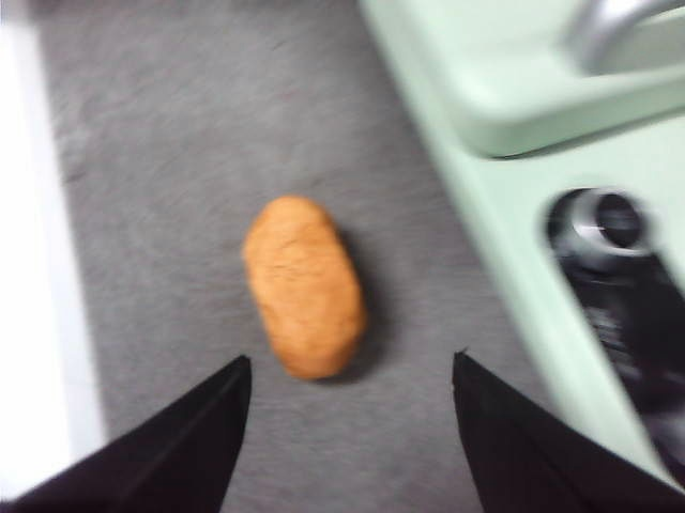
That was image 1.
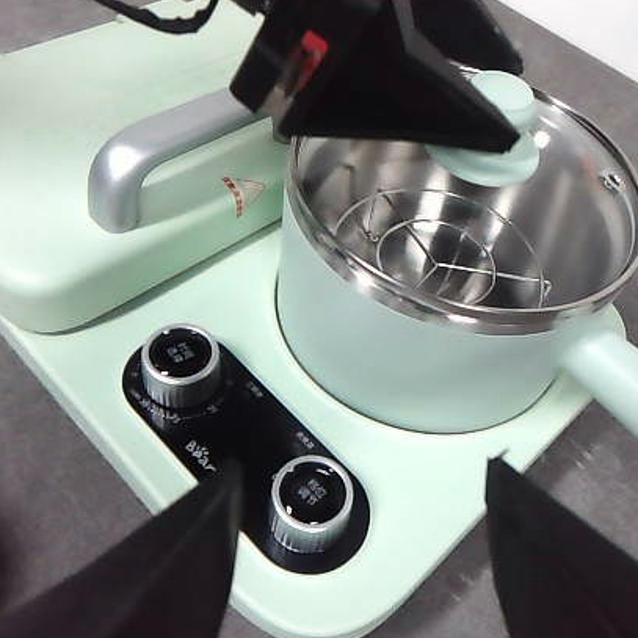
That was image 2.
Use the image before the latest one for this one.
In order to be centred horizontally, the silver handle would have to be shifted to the left.
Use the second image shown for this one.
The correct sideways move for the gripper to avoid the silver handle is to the right.
